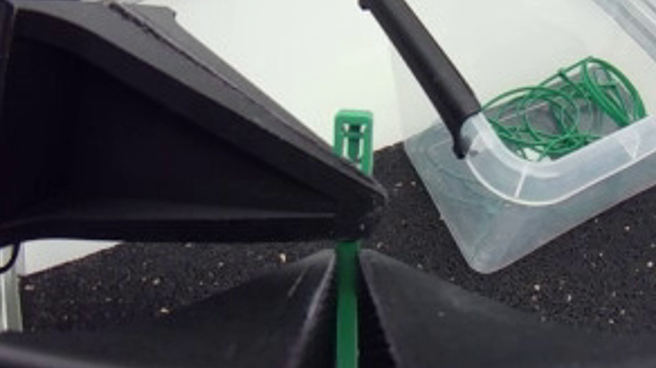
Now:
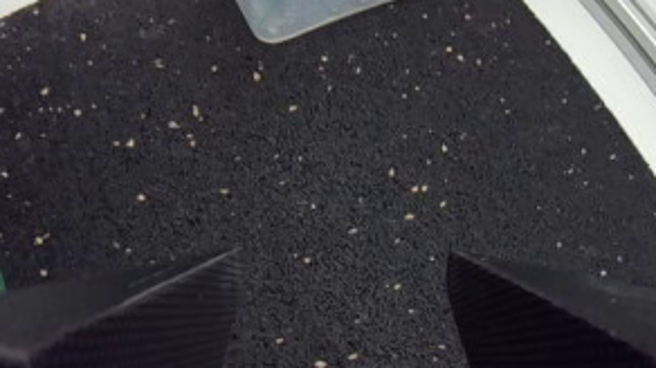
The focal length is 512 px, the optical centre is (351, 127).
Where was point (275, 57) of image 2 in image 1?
[489, 287]
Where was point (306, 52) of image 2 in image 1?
[520, 281]
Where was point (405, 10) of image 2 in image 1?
[609, 223]
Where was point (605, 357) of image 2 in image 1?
on the gripper
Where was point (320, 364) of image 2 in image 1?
out of view
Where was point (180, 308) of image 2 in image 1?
on the gripper
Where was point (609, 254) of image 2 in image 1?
out of view
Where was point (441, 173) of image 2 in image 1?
out of view
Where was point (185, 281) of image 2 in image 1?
on the gripper
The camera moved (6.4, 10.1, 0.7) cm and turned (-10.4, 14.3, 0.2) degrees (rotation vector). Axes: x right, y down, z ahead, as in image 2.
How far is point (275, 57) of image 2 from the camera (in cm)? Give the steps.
Match in image 1: (489, 287)
Lens distortion: too large to triangulate
Estimated depth: about 36.9 cm
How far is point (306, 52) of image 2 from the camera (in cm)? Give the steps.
Match in image 1: (520, 281)
Lens distortion: too large to triangulate
Estimated depth: about 37.5 cm
